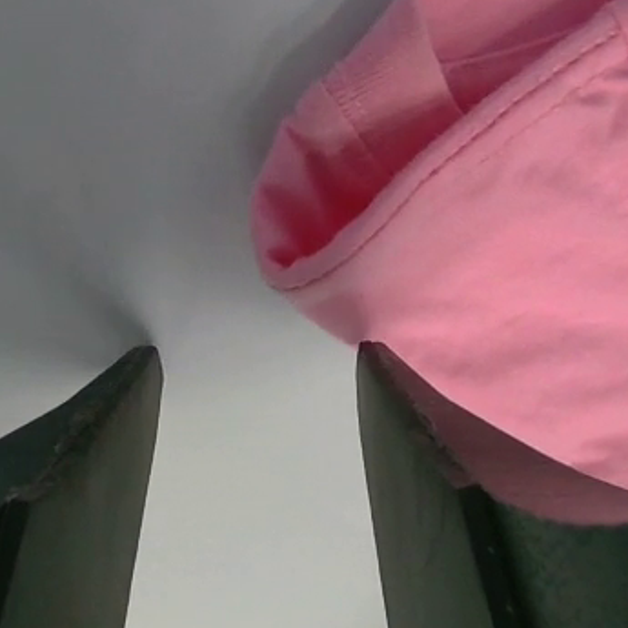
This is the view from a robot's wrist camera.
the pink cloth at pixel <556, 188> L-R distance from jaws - Right by 6.1 cm
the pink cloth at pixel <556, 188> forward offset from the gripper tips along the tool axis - 2.3 cm
